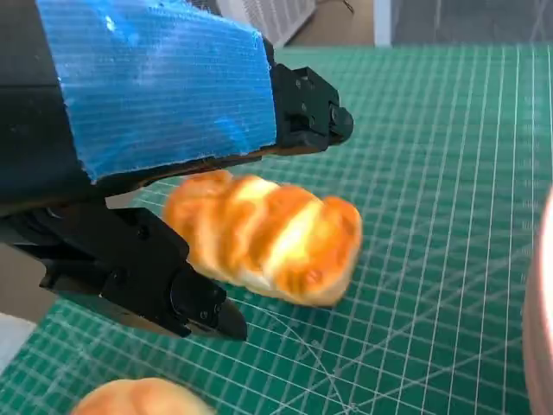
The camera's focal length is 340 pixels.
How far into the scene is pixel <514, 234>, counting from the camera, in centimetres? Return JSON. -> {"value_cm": 17.6}
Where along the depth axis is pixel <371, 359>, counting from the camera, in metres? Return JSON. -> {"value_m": 0.157}
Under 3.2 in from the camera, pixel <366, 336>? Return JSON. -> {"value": false}
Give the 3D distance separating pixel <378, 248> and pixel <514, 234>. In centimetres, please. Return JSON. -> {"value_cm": 6.9}
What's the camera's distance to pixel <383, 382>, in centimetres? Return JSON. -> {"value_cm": 15.0}
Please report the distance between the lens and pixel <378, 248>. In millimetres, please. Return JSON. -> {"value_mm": 190}
